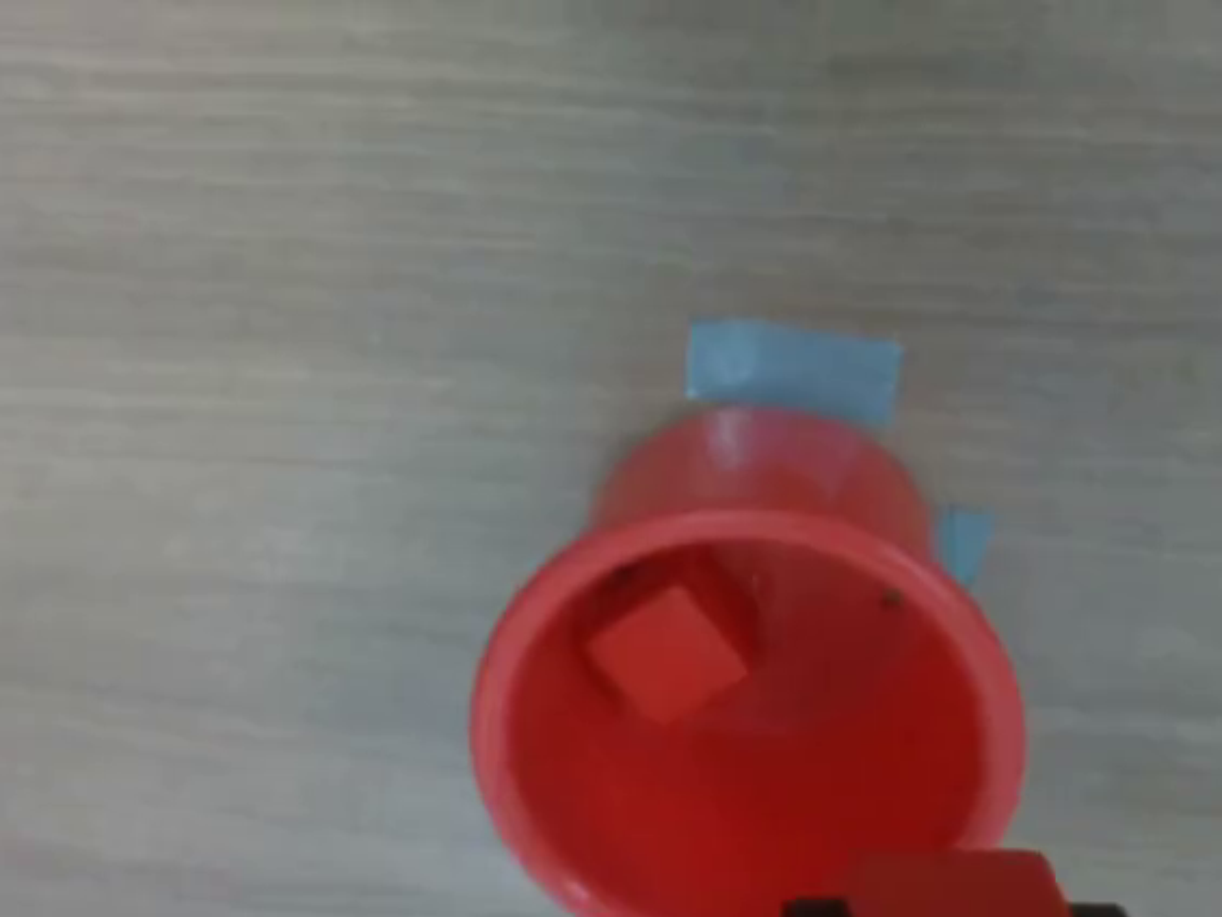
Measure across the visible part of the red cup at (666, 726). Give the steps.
Actual size ≈ 9.0 cm
Opposite edges: (496, 822), (942, 573)
Apparent size = √((942 - 496)² + (822 - 573)²) = 511 px
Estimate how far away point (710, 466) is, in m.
0.240
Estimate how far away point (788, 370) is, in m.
0.274
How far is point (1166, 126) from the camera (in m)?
0.248
